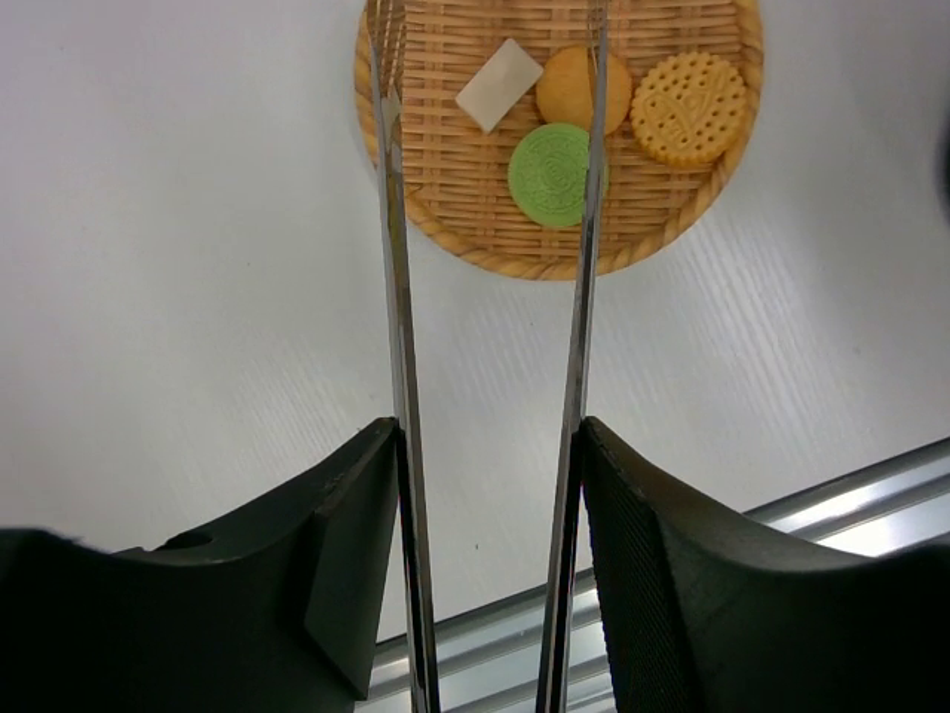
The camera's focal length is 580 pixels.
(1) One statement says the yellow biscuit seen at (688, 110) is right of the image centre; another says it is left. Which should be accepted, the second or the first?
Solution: the first
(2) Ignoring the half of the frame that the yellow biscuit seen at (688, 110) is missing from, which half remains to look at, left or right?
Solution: right
